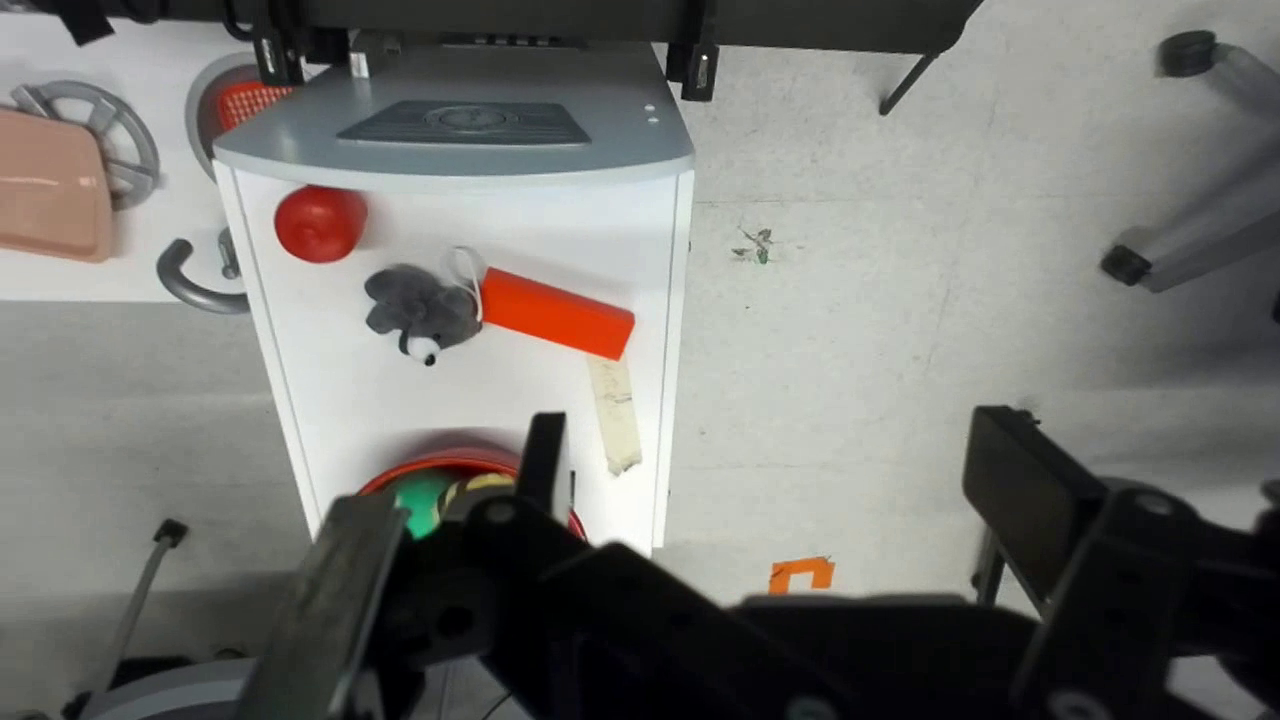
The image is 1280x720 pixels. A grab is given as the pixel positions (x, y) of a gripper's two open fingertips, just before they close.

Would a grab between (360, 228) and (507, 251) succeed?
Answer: No

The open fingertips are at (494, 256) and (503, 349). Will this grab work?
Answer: No

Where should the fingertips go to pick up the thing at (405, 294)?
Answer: [[350, 281], [502, 326]]

